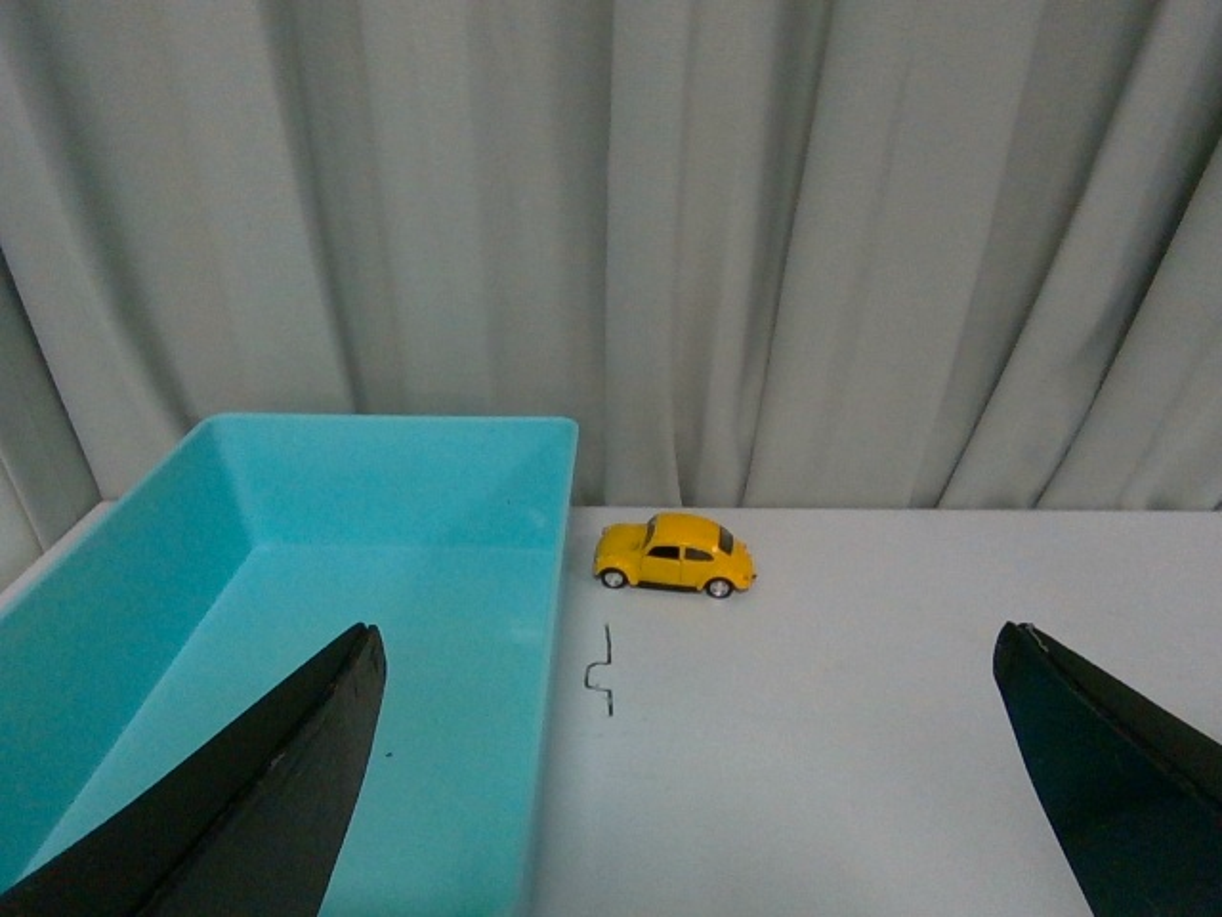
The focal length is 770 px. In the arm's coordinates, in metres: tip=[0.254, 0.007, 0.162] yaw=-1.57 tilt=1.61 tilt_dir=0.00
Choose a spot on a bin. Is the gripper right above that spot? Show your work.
Bin: pixel (287, 633)
Where the gripper would land: below the image
Error right in the image ≈ -0.201 m
Error up in the image ≈ 0.288 m
Image right, in the arm's axes = (cos(yaw), sin(yaw)) = (cos(-1.57), sin(-1.57)) = (0.001, -1.000)
Image up, in the arm's axes = (-sin(yaw), cos(yaw)) = (1.000, 0.001)
Move = error right × image right + error up × image up = -0.201 × (0.001, -1.000) + 0.288 × (1.000, 0.001) = (0.288, 0.201) m
New position = tip + move = (0.254, 0.007) + (0.288, 0.201) = (0.542, 0.208) m
Length of the move = √(0.288² + 0.201²) = 0.351 m
Lined up (within 0.02 m)? 0.351 ≥ 0.02, so no
